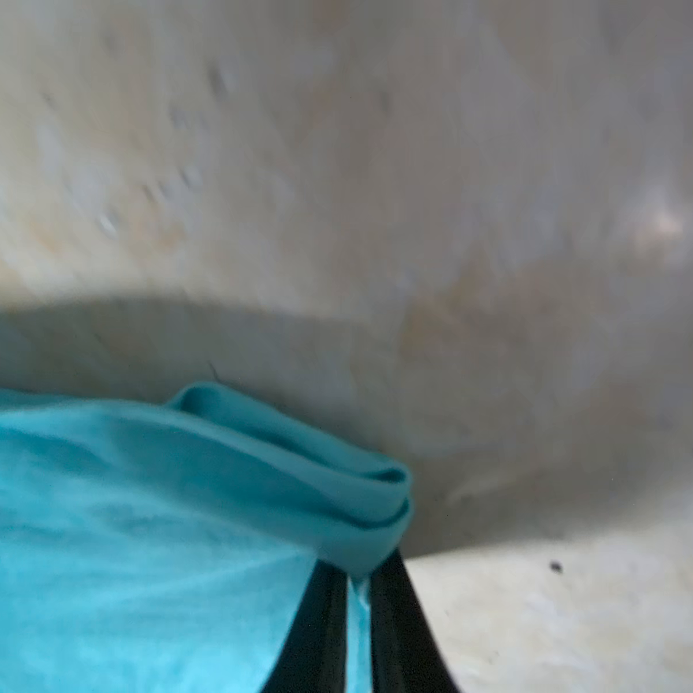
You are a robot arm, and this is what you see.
Q1. How far apart are the jaw tips and the turquoise cloth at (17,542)? Roughly is fine. Reply in plain English.
A1. Close to 3 inches.

